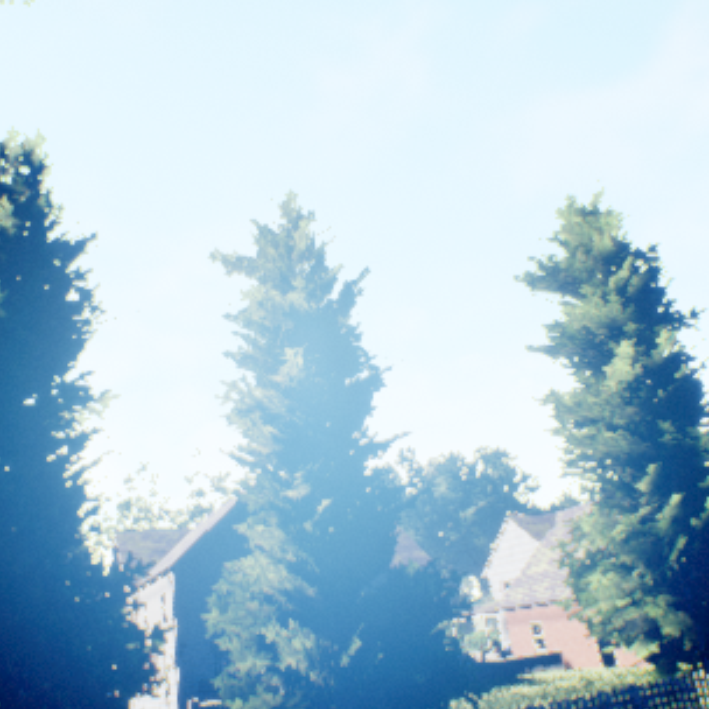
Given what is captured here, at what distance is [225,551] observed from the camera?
37.4 metres

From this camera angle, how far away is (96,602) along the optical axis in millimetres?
10609

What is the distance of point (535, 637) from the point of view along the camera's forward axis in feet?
148

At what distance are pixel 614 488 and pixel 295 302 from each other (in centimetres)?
983

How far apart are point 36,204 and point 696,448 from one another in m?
15.6

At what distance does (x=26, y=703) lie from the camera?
971cm

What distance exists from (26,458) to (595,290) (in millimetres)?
14899

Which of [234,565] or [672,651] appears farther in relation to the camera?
[672,651]

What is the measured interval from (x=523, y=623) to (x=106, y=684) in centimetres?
3720

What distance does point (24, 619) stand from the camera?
10.2 meters

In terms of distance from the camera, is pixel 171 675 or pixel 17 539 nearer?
pixel 17 539

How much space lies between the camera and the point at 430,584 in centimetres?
1348

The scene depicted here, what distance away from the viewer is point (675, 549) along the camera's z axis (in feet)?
56.9

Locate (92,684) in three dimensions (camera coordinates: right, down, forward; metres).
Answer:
(-3.74, 4.66, 10.28)

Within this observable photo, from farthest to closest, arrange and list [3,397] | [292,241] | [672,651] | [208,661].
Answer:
[208,661] > [672,651] > [292,241] > [3,397]

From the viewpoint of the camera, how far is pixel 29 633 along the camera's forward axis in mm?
10267

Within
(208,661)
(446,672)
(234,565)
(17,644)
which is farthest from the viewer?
(208,661)

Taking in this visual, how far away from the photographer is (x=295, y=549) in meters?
14.5

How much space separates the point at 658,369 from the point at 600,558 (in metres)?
5.31

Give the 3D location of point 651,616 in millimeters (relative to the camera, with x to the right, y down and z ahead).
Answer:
(7069, 6318, 18441)

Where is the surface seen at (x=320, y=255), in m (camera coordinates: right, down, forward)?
(-0.86, -2.31, 17.42)

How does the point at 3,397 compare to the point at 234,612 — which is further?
the point at 234,612

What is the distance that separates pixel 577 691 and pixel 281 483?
668 inches
